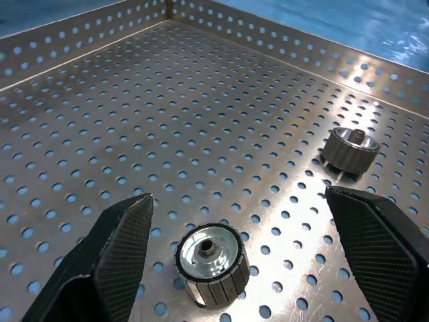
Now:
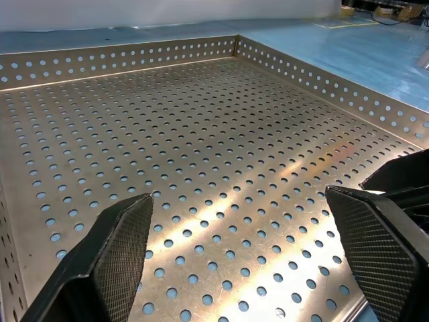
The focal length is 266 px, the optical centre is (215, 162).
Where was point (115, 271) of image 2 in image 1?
on the gripper
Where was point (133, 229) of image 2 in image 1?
on the gripper
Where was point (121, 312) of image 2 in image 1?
on the gripper
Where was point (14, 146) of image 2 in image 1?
out of view
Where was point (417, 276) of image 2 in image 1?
on the gripper
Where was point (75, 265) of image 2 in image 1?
on the gripper
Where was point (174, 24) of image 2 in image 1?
out of view
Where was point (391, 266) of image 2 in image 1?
on the gripper
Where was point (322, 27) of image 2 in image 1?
out of view
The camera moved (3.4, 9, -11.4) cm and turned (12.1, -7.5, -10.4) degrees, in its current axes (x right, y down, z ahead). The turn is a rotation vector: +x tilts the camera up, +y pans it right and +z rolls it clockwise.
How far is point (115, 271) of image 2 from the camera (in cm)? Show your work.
Same point in image 1: it moves with the camera, so can't triangulate
Depth ≈ 7.0 cm
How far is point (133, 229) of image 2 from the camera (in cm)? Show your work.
Same point in image 1: it moves with the camera, so can't triangulate
Depth ≈ 8.4 cm
